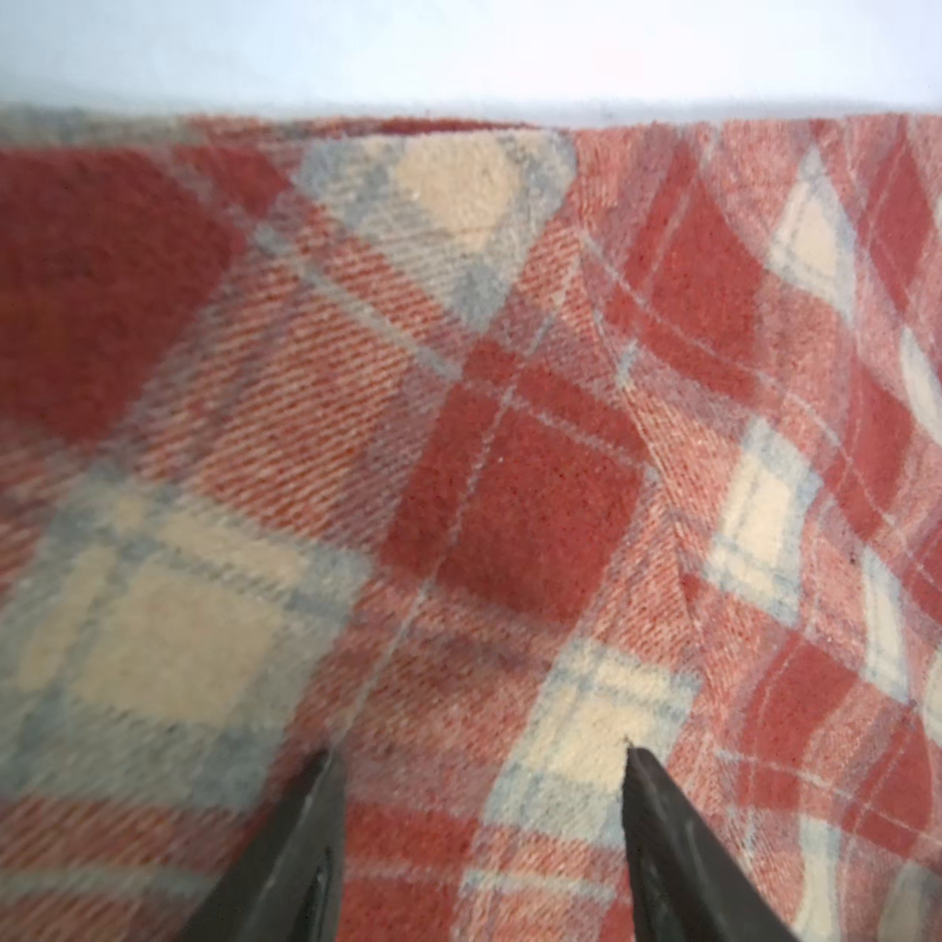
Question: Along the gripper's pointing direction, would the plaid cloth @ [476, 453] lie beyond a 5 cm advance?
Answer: no

